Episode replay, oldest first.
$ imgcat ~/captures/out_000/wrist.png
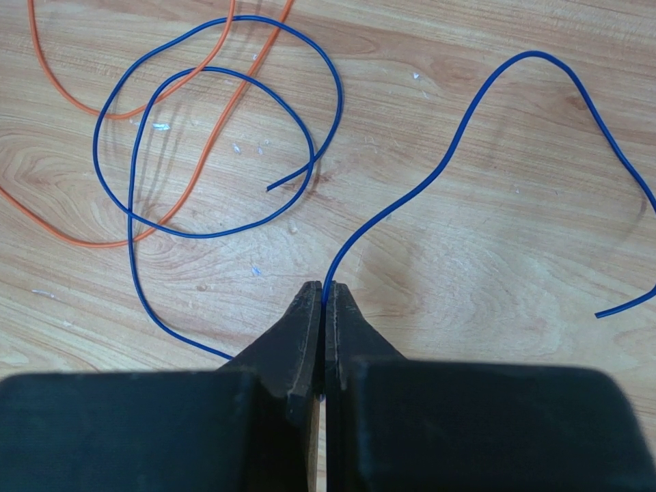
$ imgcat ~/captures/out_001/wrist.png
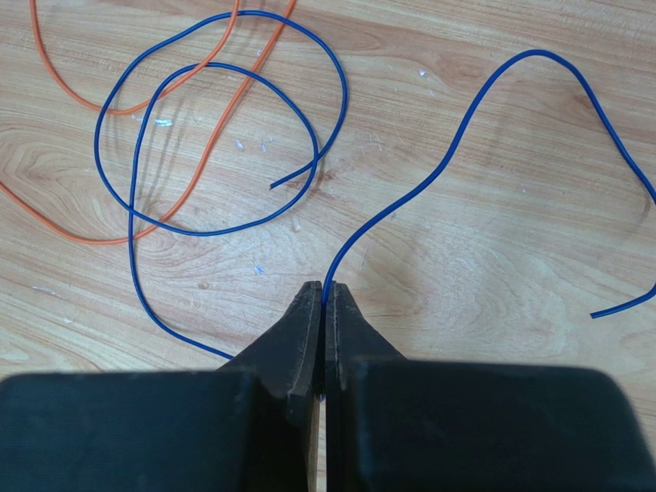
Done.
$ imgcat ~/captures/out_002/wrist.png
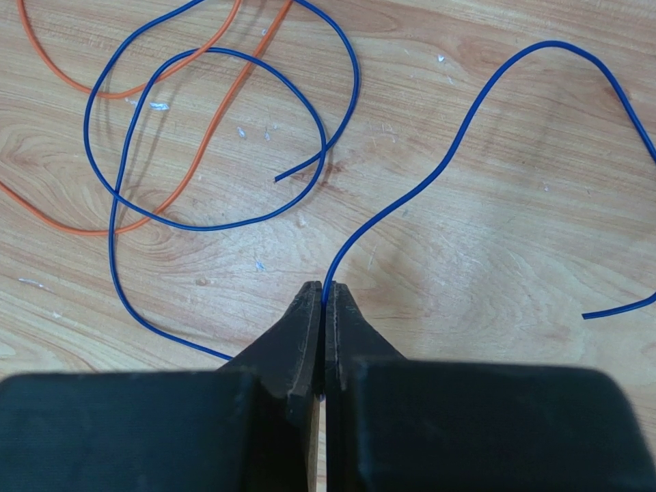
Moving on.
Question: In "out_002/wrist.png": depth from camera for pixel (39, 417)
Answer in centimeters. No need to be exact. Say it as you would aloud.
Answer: Three centimetres

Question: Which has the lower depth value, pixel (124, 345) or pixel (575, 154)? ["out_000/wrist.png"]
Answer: Pixel (575, 154)

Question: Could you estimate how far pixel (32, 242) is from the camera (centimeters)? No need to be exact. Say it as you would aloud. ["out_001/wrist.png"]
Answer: Twenty-one centimetres

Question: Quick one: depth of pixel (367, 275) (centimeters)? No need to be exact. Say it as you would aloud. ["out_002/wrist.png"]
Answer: Eighteen centimetres

